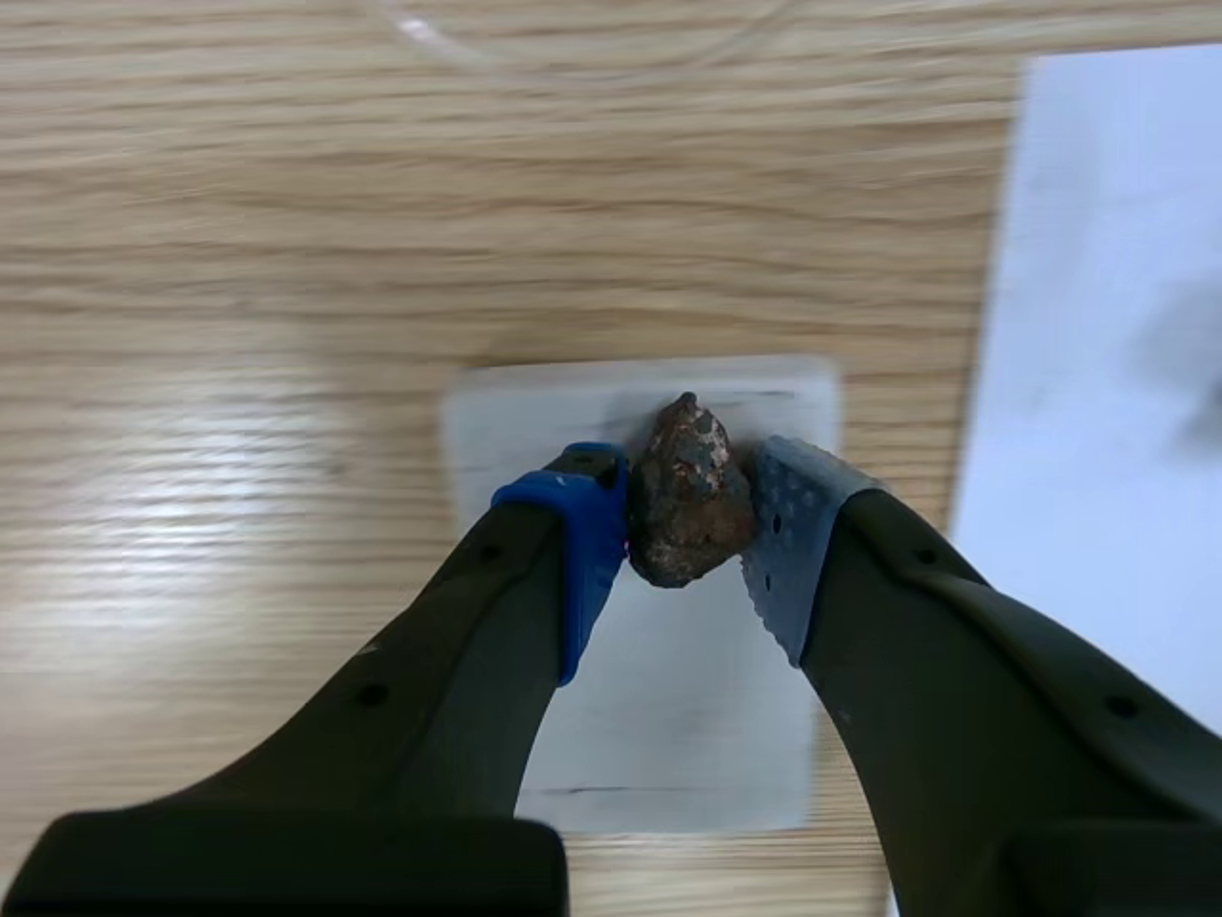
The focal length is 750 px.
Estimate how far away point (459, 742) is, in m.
0.079
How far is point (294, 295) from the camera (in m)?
0.117
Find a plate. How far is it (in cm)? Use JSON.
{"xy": [659, 736], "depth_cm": 13.8}
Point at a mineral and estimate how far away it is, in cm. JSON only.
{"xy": [688, 490], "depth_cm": 11.9}
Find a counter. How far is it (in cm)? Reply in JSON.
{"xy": [230, 383], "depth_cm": 12.4}
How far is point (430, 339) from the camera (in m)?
0.119
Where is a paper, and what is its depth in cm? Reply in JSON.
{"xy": [1129, 383], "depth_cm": 11.9}
